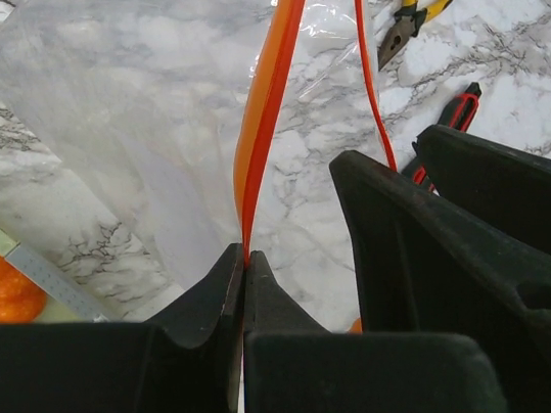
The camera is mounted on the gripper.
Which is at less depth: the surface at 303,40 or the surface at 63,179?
The surface at 63,179.
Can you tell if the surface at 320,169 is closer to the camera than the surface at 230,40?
No.
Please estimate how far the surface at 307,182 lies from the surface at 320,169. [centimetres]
1.9 cm.
